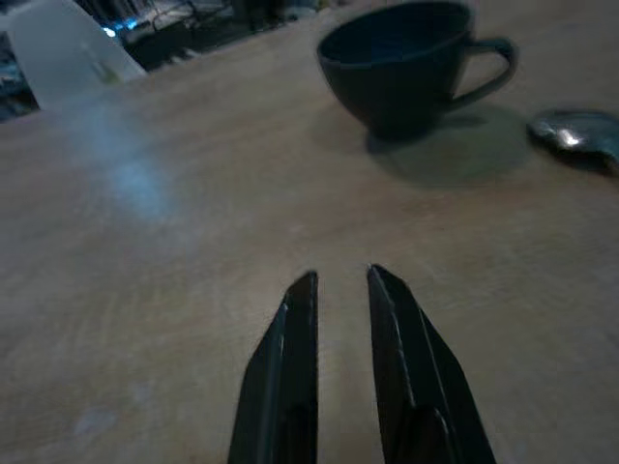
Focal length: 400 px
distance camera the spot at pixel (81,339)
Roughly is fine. 0.20 metres
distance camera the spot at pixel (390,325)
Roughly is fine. 0.08 metres
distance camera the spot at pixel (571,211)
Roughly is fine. 0.18 metres
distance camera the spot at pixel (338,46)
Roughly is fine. 0.26 metres
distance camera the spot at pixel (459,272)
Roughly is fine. 0.17 metres
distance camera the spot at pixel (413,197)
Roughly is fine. 0.21 metres
